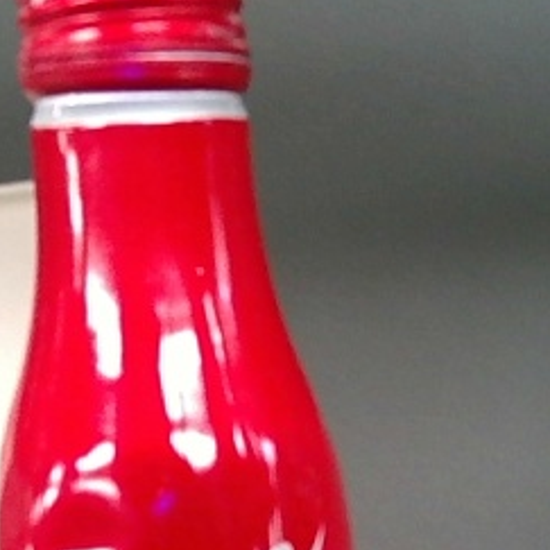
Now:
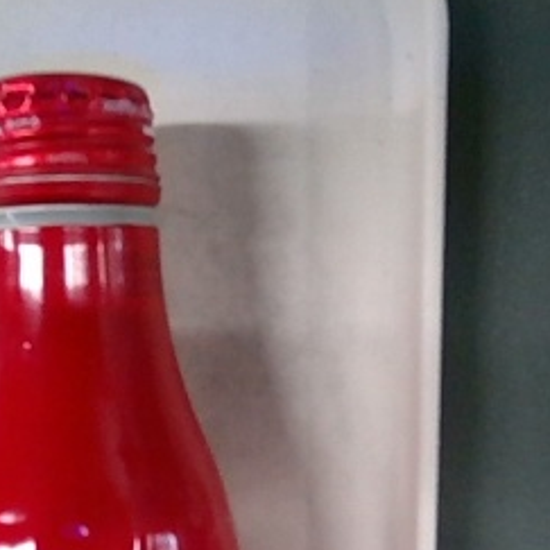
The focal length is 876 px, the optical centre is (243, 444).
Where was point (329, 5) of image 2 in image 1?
hidden
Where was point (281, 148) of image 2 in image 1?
hidden
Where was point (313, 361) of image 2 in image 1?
hidden
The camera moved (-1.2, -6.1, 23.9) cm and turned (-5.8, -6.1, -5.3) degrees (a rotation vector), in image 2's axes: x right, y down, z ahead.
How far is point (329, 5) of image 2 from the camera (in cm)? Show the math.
Same point in image 1: hidden, so can't triangulate
Depth ~ 15.5 cm
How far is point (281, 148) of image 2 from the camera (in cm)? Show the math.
Same point in image 1: hidden, so can't triangulate
Depth ~ 16.1 cm
